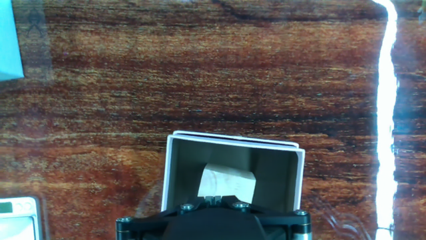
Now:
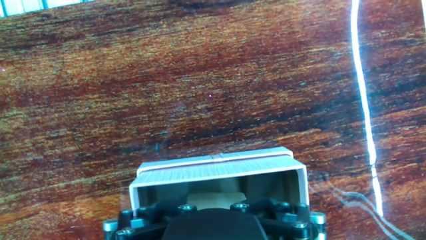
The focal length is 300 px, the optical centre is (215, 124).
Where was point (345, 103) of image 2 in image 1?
[352, 117]
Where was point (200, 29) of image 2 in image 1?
[244, 35]
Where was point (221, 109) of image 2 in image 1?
[248, 101]
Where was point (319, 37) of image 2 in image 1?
[340, 59]
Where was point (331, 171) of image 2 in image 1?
[331, 173]
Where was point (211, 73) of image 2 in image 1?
[246, 71]
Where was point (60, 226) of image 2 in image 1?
[104, 166]
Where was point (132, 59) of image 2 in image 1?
[187, 48]
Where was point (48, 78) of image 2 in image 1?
[123, 50]
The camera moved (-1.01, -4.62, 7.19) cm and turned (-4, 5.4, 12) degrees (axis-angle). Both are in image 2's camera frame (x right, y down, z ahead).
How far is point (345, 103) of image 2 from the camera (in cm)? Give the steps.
Same point in image 1: (352, 117)
Lens distortion: small
Without the rotation = (352, 117) rotated by (4, -5.4, -12) degrees = (314, 72)
Parallax in x = 314 - 345 = -31 px
Pixels from centre = 314 - 215 = 99 px
Depth = (focal length × move right - pixels from centre × move ahead) / parallax = (300 × (-1.01) - 99 × 7.19) / (-31) = (-303 - 711.81) / (-31) = -1014.81 / (-31) = 32.7 cm
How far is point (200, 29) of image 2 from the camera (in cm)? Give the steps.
Same point in image 1: (244, 35)
Lens distortion: small
Without the rotation = (244, 35) rotated by (4, -5.4, -12) degrees = (194, 11)
Parallax in y = 11 - 29 = -18 px
Pixels from centre = 11 - 124 = -113 px
Depth = (focal length × move down - pixels from centre × move ahead) / parallax = (300 × (-4.62) - (-113) × 7.19) / (-18) = (-1386 - (-812.47)) / (-18) = -573.53 / (-18) = 31.9 cm
